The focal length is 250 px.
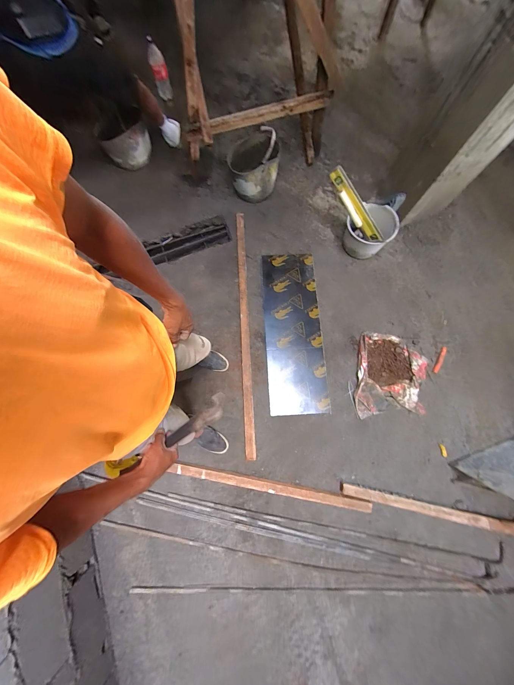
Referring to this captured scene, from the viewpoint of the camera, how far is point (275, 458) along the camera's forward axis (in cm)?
126.4

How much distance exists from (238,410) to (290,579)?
792mm

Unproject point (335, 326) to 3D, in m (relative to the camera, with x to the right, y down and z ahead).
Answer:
(0.457, -0.095, 1.434)

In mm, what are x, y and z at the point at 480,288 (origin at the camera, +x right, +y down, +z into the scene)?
(1332, -323, 1478)

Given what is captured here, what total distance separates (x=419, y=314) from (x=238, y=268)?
1105 mm

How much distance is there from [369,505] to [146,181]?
2.216 metres

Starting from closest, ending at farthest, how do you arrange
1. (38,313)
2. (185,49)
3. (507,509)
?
(38,313) < (185,49) < (507,509)

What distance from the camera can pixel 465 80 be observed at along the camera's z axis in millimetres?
1005

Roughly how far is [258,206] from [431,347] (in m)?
1.370

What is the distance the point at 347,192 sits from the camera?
1.316 m

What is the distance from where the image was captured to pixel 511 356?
1352 millimetres

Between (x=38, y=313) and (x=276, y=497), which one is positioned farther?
(x=276, y=497)

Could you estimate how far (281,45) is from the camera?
1.821m

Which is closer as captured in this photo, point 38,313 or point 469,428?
point 38,313

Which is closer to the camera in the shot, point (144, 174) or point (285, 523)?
point (285, 523)

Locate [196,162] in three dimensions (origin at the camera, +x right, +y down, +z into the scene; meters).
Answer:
(-0.389, -1.167, 1.611)

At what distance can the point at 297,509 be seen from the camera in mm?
1184

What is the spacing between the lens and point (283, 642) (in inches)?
42.85

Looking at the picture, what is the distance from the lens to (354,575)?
1.133 meters

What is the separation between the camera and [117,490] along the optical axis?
1.532 ft

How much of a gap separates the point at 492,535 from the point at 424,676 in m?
0.648

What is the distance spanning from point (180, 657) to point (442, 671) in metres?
1.111

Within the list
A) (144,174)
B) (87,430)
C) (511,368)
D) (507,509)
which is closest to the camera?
(87,430)
